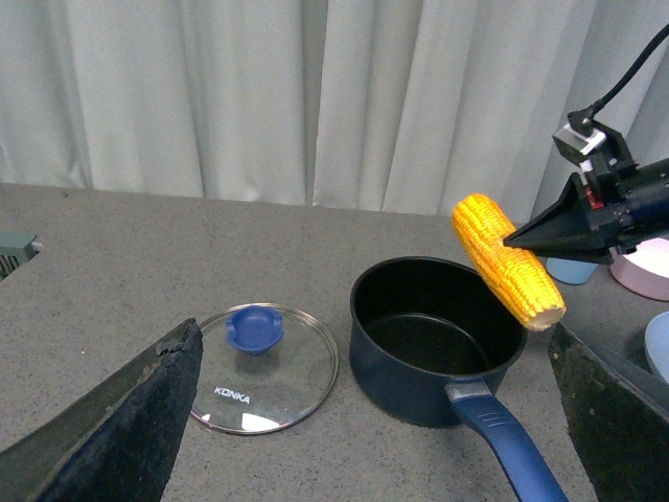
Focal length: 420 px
Question: How far apart are the jaw tips and the lid located at (270, 361)?
[A] 93 cm
[B] 36 cm
[C] 58 cm
Answer: B

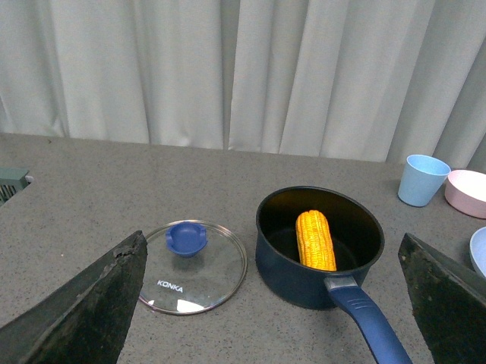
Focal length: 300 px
Question: How far apart are the jaw tips and the pot located at (307, 287)?
[A] 70 cm
[B] 28 cm
[C] 18 cm
[D] 44 cm
Answer: B

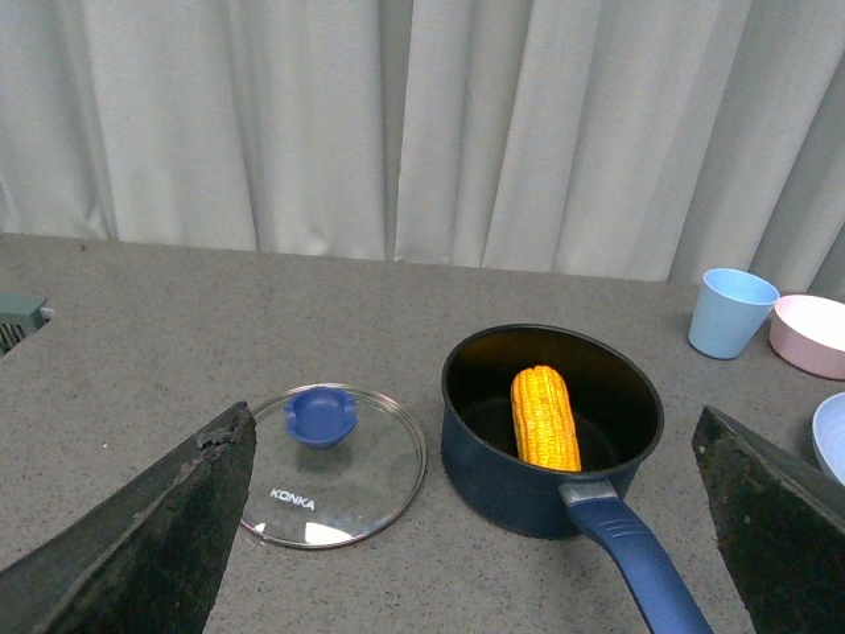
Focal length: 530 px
Question: How far apart are the jaw tips and the pot located at (532, 501)?
[A] 28 cm
[B] 56 cm
[C] 108 cm
[D] 212 cm
Answer: A

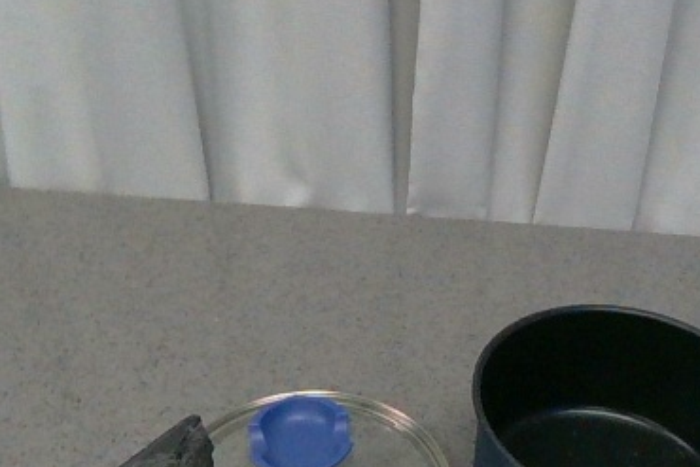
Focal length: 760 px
Question: How far apart are the jaw tips and the pot located at (634, 441)?
[A] 255 cm
[B] 75 cm
[C] 41 cm
[D] 138 cm
Answer: C

